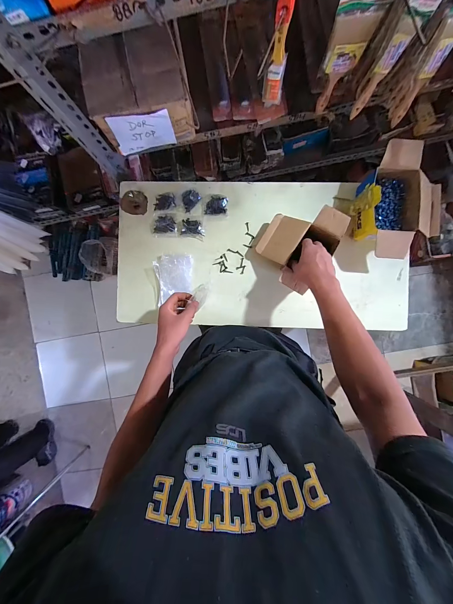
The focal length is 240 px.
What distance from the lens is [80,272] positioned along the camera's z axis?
137.2 cm

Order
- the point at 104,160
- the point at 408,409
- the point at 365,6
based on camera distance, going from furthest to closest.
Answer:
1. the point at 104,160
2. the point at 365,6
3. the point at 408,409

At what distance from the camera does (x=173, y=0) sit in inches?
13.53

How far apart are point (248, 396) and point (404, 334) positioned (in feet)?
4.74

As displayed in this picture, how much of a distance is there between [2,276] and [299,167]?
6.317 feet

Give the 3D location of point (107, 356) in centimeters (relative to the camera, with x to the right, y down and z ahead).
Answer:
(-71.3, 32.8, 142.7)

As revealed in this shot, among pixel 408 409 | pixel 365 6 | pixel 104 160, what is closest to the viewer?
pixel 408 409

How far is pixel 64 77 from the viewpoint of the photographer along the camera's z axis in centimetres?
67.6

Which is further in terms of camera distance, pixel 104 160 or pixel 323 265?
pixel 104 160

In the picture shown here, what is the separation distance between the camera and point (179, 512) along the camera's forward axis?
17.4 cm

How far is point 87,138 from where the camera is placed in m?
0.55

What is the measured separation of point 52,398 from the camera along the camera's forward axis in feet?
4.65

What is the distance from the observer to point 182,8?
1.155 ft

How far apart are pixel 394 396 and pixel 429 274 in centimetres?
134.9

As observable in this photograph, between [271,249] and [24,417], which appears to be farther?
[24,417]

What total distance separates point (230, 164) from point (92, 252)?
0.95m

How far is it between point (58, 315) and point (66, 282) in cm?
20.5

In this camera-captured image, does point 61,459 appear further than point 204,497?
Yes

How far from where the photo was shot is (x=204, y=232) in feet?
2.17

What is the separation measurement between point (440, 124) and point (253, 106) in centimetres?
70.9

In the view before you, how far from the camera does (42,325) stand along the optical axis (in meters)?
1.42

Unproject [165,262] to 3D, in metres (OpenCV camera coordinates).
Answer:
(-0.163, -0.106, 0.635)

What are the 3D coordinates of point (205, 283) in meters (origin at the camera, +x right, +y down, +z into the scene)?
(-0.058, -0.052, 0.662)
